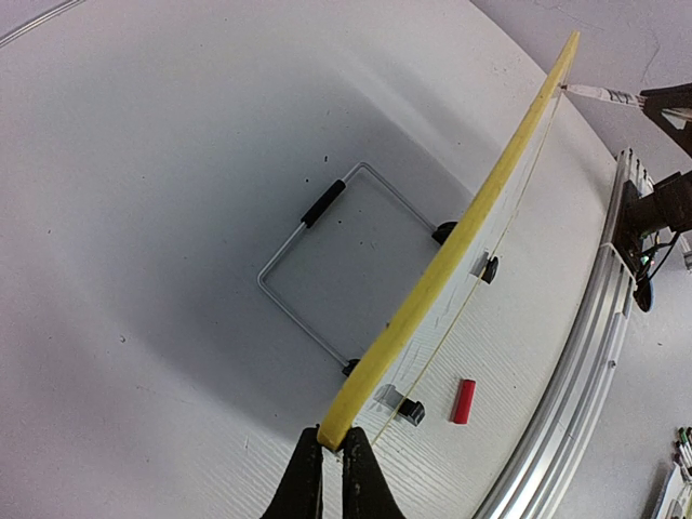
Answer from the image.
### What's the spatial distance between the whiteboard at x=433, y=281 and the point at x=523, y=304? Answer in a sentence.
The whiteboard at x=433, y=281 and the point at x=523, y=304 are 33.5cm apart.

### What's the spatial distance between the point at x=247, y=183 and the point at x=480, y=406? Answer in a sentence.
The point at x=247, y=183 and the point at x=480, y=406 are 29.2cm apart.

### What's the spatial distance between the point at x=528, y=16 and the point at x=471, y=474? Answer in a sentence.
The point at x=528, y=16 and the point at x=471, y=474 are 75.0cm apart.

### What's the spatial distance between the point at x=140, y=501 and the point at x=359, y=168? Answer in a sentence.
The point at x=140, y=501 and the point at x=359, y=168 are 33.9cm apart.

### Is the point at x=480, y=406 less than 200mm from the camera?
no

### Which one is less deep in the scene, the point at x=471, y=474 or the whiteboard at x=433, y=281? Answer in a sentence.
Between the point at x=471, y=474 and the whiteboard at x=433, y=281, the one more in the foreground is the whiteboard at x=433, y=281.

